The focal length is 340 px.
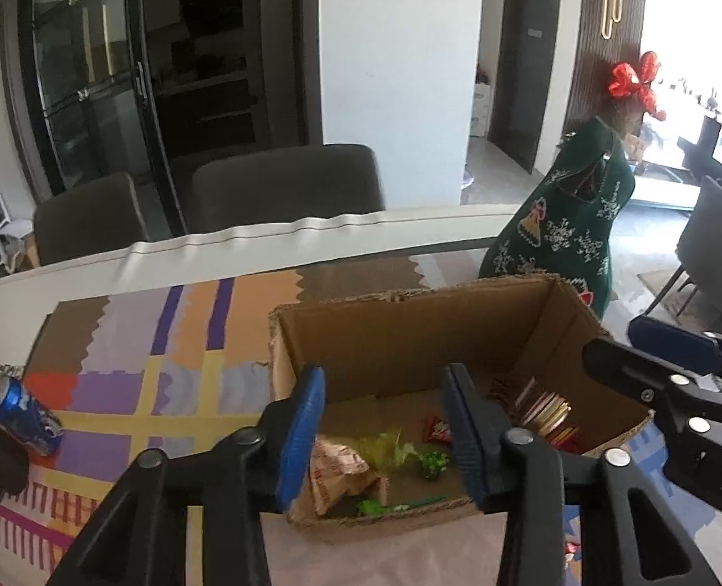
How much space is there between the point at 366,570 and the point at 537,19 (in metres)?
3.58

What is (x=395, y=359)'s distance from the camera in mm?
288

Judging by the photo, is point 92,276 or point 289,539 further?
point 92,276

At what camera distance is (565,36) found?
5.122 feet

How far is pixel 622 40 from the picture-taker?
4.424ft

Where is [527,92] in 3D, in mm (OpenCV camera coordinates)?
(1550, -1898, 2529)

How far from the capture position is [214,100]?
2.58 meters

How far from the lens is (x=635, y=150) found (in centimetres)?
173.8

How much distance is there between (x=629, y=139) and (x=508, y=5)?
175.0cm

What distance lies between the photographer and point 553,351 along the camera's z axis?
0.27 metres

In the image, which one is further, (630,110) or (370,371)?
(630,110)

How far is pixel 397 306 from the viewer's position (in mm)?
243

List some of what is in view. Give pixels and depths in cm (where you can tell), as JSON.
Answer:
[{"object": "patchwork tablecloth", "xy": [126, 386], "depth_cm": 34.7}, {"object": "crumpled pale packet", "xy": [340, 472], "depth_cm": 23.0}, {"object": "blue drink can", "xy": [24, 414]}, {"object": "open brown cardboard box", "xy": [431, 347], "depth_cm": 28.5}, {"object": "small red wrapper", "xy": [438, 428], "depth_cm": 30.3}]

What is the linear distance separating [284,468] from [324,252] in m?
0.47

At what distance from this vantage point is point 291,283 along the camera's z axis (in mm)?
481

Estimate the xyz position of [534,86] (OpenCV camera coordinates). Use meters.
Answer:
(1.560, -1.894, 2.399)

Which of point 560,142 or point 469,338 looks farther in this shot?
point 560,142

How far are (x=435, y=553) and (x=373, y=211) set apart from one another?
1.848 feet
